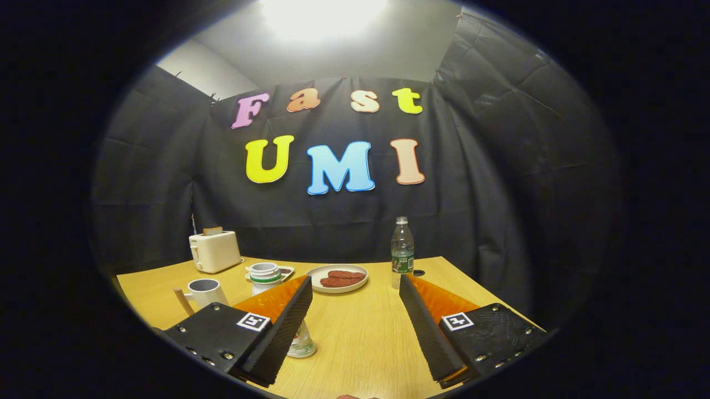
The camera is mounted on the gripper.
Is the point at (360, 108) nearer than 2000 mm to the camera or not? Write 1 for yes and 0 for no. 1
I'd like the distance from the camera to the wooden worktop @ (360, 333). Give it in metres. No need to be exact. I'd estimate 0.26 m.
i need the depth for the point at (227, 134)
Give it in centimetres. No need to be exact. 92 cm.
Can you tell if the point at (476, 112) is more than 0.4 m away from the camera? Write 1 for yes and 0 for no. 1
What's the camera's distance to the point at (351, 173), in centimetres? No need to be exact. Close to 90 cm.
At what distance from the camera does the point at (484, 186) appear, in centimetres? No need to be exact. 72 cm or so.
